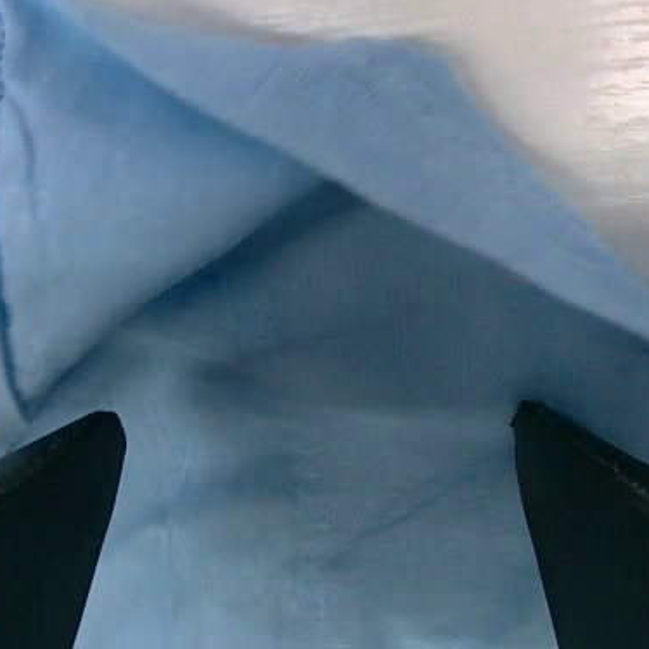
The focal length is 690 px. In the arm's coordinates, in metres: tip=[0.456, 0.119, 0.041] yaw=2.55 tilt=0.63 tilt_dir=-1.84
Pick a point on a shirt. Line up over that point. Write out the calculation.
Shirt: at (303, 348)
Where the gripper would land: (325, 410)
Offset right in the image ≈ -0.005 m
Offset up in the image ≈ 0.015 m
Image right, in the arm's axes = (cos(yaw), sin(yaw)) = (cos(2.55), sin(2.55)) = (-0.830, 0.558)
Image up, in the arm's axes = (-sin(yaw), cos(yaw)) = (-0.558, -0.830)
Move = offset right × image right + offset up × image up = -0.005 × (-0.830, 0.558) + 0.015 × (-0.558, -0.830) = (-0.004, -0.015) m
Target = tip + move = (0.456, 0.119) + (-0.004, -0.015) = (0.452, 0.104) m
Distance to move = √((-0.004)² + (-0.015)²) = 0.016 m
Lined up already (within 0.02 m)? 0.016 < 0.02, so yes
